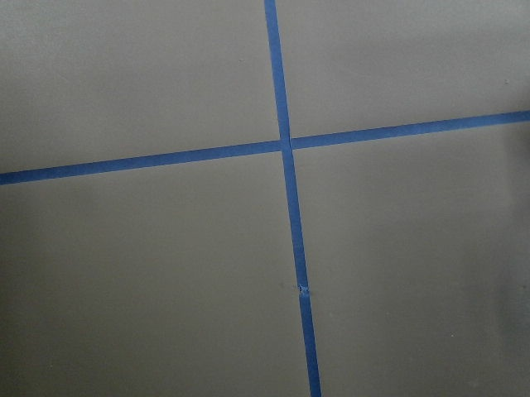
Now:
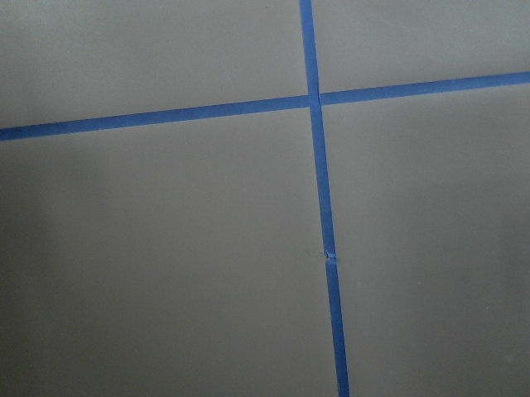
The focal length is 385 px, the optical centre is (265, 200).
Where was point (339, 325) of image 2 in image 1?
[313, 354]
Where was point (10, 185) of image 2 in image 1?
[2, 227]
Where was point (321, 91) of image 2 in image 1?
[292, 136]
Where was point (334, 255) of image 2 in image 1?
[306, 288]
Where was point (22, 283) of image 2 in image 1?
[14, 318]
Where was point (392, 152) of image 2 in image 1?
[359, 192]
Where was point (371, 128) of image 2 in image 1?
[339, 170]
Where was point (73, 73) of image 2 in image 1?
[61, 122]
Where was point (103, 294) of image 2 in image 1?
[90, 327]
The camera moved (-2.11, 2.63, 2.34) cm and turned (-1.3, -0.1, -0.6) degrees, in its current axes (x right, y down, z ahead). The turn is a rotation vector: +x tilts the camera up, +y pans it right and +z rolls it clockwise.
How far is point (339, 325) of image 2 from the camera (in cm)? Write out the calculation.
Match in image 1: (313, 354)
Lens distortion: small
Corrected for the turn = (313, 354) rotated by (1.3, 0.1, 0.6) degrees = (312, 344)
Disparity in x = 312 - 339 = -27 px
Pixels from centre = 312 - 265 = 47 px
Depth = (focal length * move right - pixels from centre * move ahead) / disparity = (385 * (-2.11) - 47 * 2.34) / (-27) = (-812.35 - 109.98) / (-27) = -922.33 / (-27) = 34.2 cm
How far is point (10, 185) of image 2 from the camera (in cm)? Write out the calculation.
Match in image 1: (2, 227)
Lens distortion: small
Corrected for the turn = (2, 227) rotated by (1.3, 0.1, 0.6) degrees = (3, 215)
Disparity in y = 215 - 185 = 30 px
Pixels from centre = 215 - 200 = 15 px
Depth = (focal length * move down - pixels from centre * move ahead) / disparity = (385 * 2.63 - 15 * 2.34) / 30 = (1012.55 - 35.1) / 30 = 977.45 / 30 = 32.6 cm
